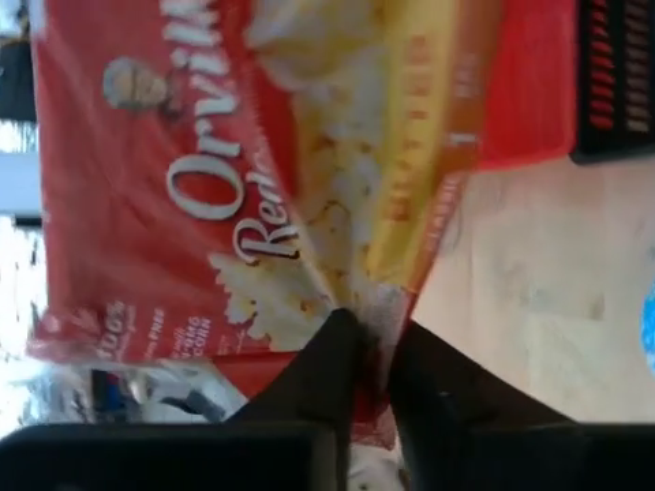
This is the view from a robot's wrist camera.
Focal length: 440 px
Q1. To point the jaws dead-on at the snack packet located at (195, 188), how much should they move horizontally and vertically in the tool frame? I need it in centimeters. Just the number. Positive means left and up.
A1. (4.4, 3.1)

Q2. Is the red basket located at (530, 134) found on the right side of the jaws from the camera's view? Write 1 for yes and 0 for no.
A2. 1

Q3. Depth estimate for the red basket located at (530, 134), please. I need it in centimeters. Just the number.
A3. 22.2

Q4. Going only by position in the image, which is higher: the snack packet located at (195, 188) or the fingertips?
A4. the snack packet located at (195, 188)

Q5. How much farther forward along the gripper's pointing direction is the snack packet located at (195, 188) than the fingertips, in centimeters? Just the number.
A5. 1.7

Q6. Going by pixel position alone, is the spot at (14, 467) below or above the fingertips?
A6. below

